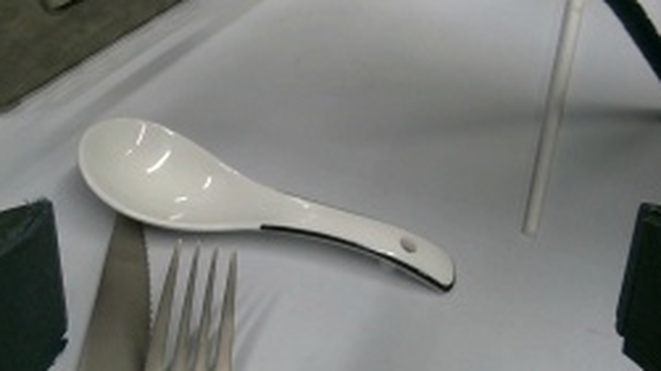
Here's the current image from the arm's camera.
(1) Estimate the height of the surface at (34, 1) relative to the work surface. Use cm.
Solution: 4.0cm
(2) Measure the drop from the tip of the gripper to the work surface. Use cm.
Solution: 7.3cm
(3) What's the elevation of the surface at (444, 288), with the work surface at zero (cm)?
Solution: 0.0cm
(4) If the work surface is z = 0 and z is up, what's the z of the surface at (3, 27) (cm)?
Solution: 3.5cm
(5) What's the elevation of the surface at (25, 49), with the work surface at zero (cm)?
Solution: 2.2cm
